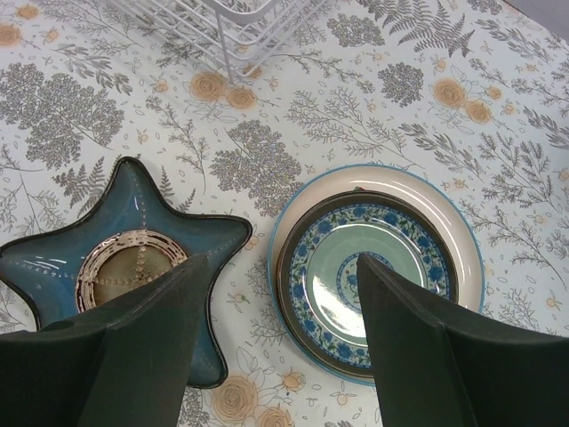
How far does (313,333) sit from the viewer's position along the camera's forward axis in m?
0.28

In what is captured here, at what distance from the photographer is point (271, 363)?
1.052ft

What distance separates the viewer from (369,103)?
406 millimetres

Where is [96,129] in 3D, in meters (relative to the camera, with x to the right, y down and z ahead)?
(-0.202, -0.094, 0.372)

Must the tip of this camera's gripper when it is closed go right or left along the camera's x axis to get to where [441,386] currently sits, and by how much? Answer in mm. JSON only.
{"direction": "right", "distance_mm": 33}

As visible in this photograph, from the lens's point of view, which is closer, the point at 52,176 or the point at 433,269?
the point at 433,269

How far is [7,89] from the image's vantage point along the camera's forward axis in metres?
0.38

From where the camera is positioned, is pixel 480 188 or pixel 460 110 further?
pixel 460 110

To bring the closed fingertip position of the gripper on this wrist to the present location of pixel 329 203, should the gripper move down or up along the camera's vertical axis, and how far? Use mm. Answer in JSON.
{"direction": "up", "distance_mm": 31}

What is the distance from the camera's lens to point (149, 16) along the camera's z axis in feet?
1.37

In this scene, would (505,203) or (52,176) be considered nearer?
(52,176)

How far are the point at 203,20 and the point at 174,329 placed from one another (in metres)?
0.42

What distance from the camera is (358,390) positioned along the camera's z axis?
12.59 inches

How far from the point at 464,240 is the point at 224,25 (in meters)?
0.37

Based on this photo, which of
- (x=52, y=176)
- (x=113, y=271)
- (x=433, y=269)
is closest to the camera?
(x=433, y=269)

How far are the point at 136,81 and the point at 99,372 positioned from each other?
0.40 metres

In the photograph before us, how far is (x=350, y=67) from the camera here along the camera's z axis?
41.9cm

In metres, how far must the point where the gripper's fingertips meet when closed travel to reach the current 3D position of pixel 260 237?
0.20

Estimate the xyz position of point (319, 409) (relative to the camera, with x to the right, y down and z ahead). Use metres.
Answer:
(0.031, 0.173, 0.313)

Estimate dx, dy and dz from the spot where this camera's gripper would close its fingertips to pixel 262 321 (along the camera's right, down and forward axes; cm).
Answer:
(-2.0, 7.9, 18.1)

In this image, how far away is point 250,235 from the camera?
1.027ft

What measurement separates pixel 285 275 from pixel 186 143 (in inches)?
7.34

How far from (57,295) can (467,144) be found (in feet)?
1.47

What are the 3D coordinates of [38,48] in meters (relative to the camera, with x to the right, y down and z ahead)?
(-0.281, -0.193, 0.395)

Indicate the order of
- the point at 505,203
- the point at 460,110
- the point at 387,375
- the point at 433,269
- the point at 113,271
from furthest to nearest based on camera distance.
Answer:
the point at 460,110
the point at 505,203
the point at 113,271
the point at 433,269
the point at 387,375

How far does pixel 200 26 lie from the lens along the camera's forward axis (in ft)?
1.38

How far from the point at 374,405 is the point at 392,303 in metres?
0.27
